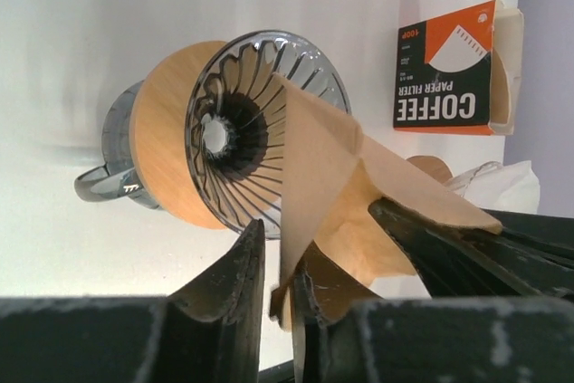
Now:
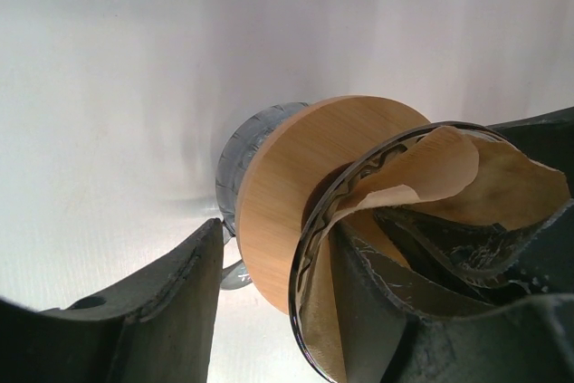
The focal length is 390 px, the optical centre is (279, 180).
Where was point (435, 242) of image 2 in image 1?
moved
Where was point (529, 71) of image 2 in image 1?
[345, 84]
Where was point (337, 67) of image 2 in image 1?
hidden
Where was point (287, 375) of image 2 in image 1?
hidden
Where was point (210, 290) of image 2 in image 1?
on the gripper
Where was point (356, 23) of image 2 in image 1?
[221, 22]
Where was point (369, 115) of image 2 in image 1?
hidden
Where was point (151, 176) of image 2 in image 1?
[30, 119]
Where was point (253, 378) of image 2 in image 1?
hidden
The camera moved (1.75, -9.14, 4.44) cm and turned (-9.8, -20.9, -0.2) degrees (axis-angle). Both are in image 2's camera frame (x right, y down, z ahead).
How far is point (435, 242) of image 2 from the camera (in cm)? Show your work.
Match in image 1: it moved, so can't triangulate
Estimated depth ~ 13.3 cm
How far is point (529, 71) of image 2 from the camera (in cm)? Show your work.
Match in image 1: (345, 84)
Lens distortion: small
Without the rotation = (345, 84) rotated by (9.8, 20.9, 0.2) degrees = (520, -12)
Shift in y = -12 - 71 = -83 px
Pixels from centre = -12 - 180 = -192 px
Depth = (focal length * move down - pixels from centre * move ahead) / shift = (390 * (-9.14) - (-192) * 4.44) / (-83) = (-3564.6 - (-852.48)) / (-83) = -2712.12 / (-83) = 32.7 cm
